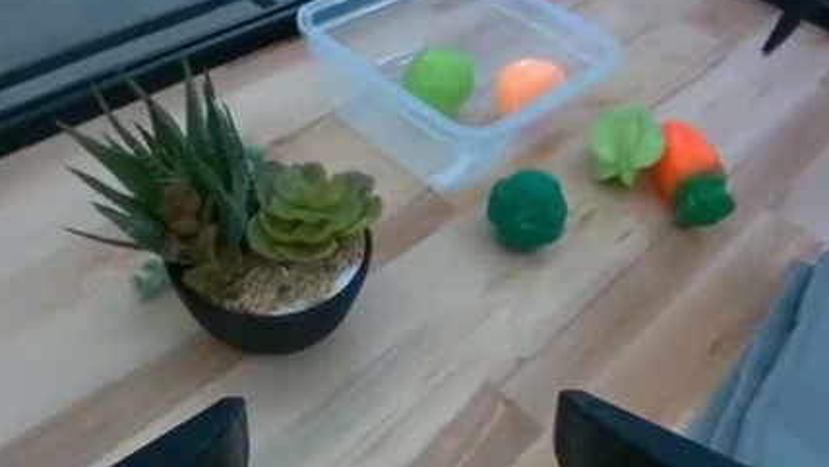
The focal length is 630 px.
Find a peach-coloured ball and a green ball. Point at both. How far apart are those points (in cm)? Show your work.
Peach-coloured ball: pixel (531, 76), depth ≈ 42.7 cm
Green ball: pixel (440, 82), depth ≈ 43.3 cm
Offset across the image ≈ 6.1 cm
Depth offset = 43.3 − 42.7 = 0.6 cm
Distance = √(offset across the image² + depth offset²) = √(6.1² + 0.6²) = 6.1 cm
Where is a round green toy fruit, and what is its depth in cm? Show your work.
Location: (525, 210)
Edges: (512, 175), (543, 245)
Span in the image = √((543 − 512)² + (245 − 175)²) = 77 px
Physical span ≈ 4.6 cm
Distance from the camera = focal length × physical span / span in the image = 630 × 4.6 / 77 = 37.6 cm
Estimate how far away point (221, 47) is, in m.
0.483
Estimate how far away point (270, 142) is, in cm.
43.9
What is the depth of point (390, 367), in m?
0.339
